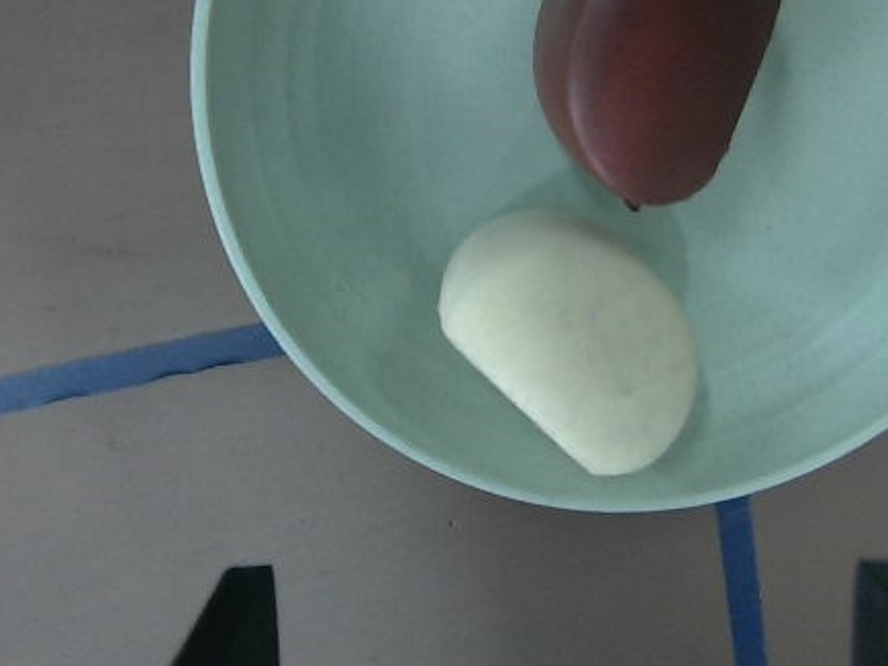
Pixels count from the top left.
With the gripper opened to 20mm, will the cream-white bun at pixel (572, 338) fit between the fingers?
no

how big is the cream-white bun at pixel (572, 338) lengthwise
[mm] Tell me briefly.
Around 64mm, longest side.

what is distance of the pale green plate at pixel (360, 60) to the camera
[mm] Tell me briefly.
Around 213mm.

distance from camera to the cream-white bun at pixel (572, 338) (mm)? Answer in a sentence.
It's about 201mm away.

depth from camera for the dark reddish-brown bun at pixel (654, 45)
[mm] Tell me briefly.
Approximately 182mm.

